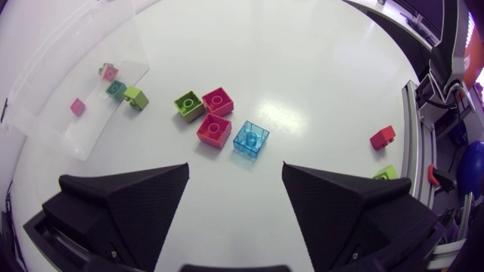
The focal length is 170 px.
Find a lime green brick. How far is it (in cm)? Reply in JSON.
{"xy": [189, 104], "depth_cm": 23.3}
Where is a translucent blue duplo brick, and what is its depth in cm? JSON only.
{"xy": [252, 135], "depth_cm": 19.9}
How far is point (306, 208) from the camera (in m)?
0.073
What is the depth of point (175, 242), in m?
0.156
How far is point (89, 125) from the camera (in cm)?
20.3
